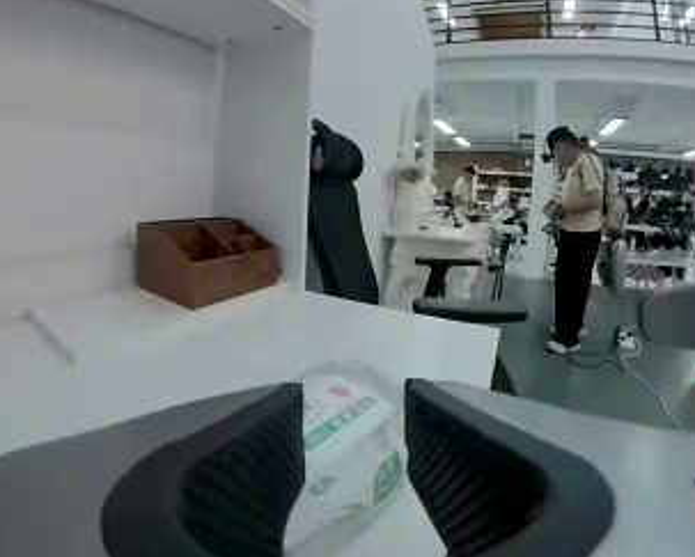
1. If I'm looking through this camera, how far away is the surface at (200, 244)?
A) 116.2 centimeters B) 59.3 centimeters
B)
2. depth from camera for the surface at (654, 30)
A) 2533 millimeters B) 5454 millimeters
A)
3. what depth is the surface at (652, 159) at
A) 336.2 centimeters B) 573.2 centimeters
A)
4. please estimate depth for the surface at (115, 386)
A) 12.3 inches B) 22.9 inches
A)
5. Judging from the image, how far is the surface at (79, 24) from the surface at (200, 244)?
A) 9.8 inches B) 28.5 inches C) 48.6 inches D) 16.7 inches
D)
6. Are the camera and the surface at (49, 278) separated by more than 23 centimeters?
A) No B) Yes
B)
